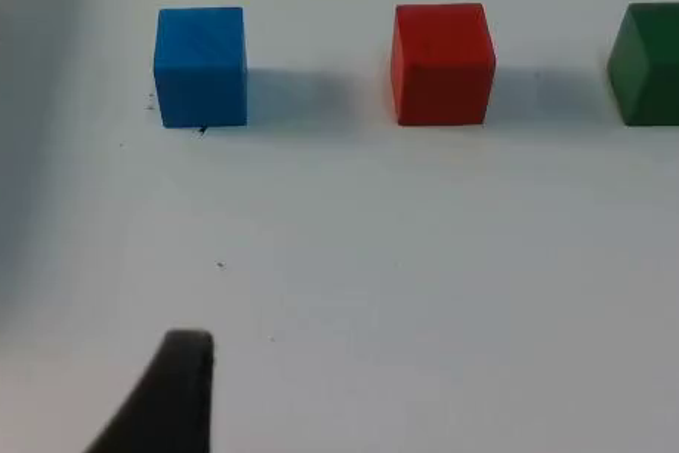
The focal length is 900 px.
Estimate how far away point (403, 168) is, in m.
0.494
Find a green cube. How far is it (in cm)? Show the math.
Location: (667, 62)
Endpoints: (664, 3), (664, 125)
Size in pixels = 125 - 3 = 122 px
Physical size ≈ 6.6 cm
Distance = focal length * physical size / size in pixels = 900 * 6.6 / 122 = 48.7 cm
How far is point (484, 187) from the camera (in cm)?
48.3
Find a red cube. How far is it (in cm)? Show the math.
Location: (443, 62)
Endpoints: (443, 5), (443, 125)
Size in pixels = 125 - 5 = 120 px
Physical size ≈ 6.7 cm
Distance = focal length * physical size / size in pixels = 900 * 6.7 / 120 = 50.2 cm
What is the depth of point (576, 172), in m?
0.487
